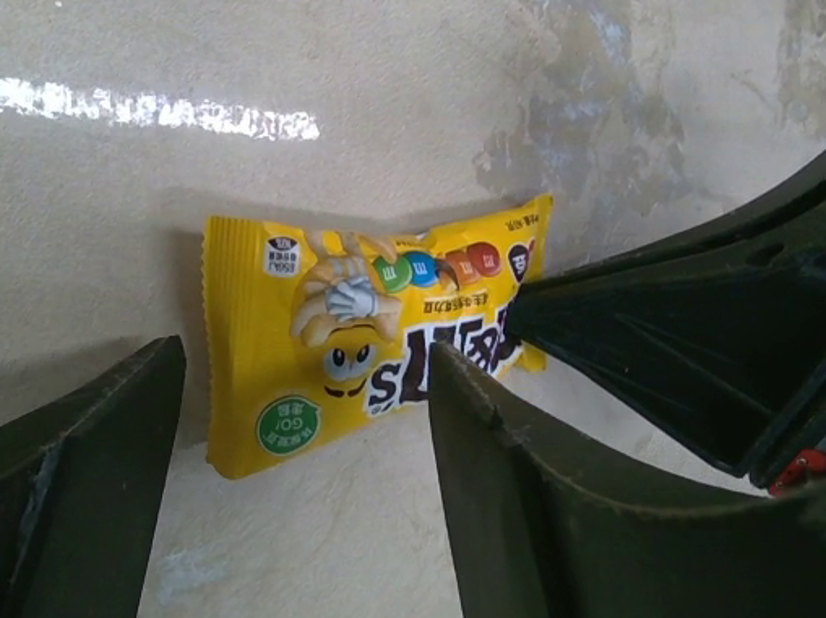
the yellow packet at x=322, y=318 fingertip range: 11 millimeters
